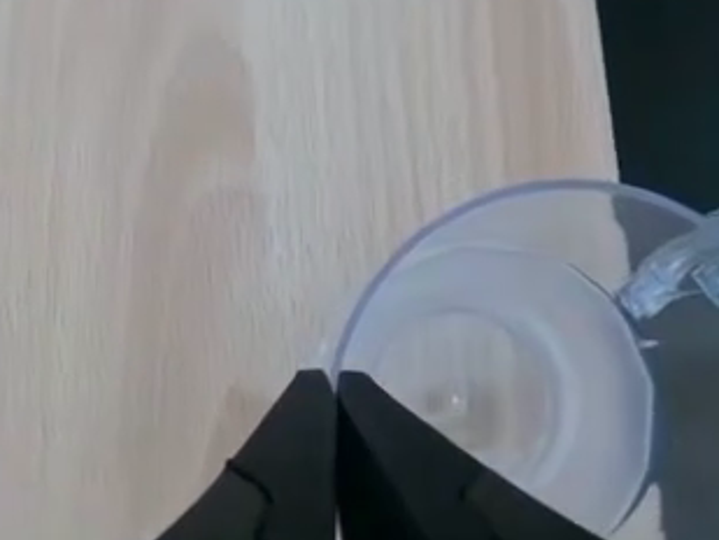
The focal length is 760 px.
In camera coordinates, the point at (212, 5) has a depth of 19.0 cm.
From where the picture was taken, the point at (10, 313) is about 17.6 cm away.
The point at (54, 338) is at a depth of 17.7 cm.
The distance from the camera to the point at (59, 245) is 17.9 cm.
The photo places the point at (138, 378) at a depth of 17.7 cm.
